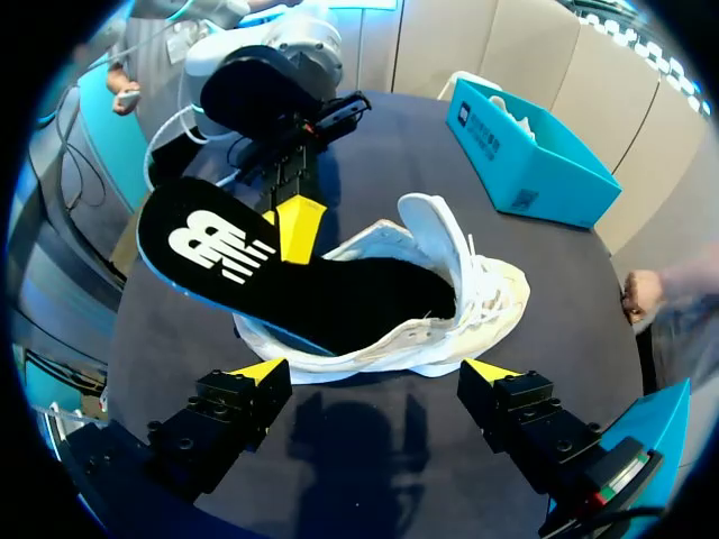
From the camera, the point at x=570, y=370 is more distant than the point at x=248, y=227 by 11.2 centimeters.
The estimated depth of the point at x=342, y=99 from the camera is 12.6 centimeters.
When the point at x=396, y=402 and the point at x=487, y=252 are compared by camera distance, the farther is the point at x=487, y=252.
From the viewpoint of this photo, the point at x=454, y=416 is 20.3 centimeters away.
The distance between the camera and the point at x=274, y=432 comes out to 18.1 centimeters.
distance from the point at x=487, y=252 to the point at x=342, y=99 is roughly 27.0 centimeters
